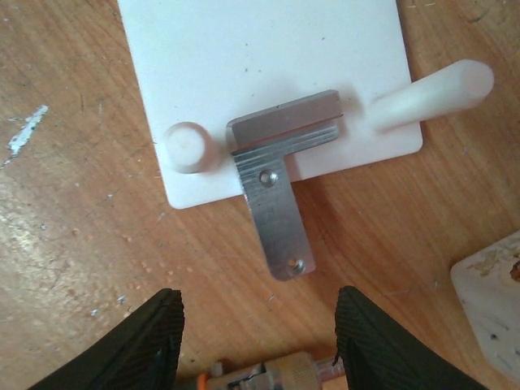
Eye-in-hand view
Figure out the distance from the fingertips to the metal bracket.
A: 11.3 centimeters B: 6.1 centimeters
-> B: 6.1 centimeters
